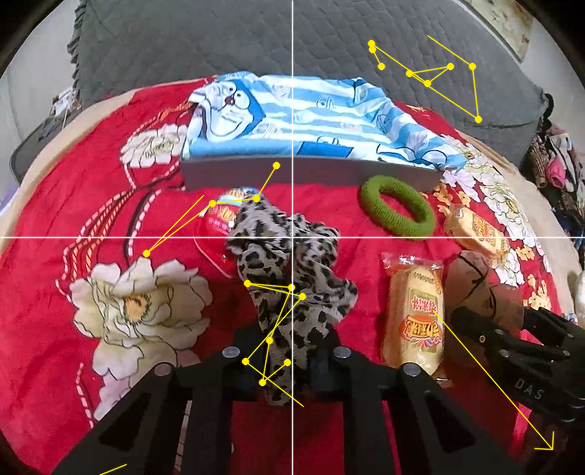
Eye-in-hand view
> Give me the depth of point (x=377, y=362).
4.9in.
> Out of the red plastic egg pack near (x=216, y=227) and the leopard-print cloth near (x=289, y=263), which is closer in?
The leopard-print cloth.
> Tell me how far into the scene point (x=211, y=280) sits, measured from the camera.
5.8in.
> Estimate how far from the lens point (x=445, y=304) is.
5.4in.
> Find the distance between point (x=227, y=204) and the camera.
5.9in.
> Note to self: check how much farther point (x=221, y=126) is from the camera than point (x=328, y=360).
7.3in.
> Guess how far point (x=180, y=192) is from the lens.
7.3in.
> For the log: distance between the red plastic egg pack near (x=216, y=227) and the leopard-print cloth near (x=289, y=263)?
2.6in.
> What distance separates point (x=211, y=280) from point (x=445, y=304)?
6.8in.
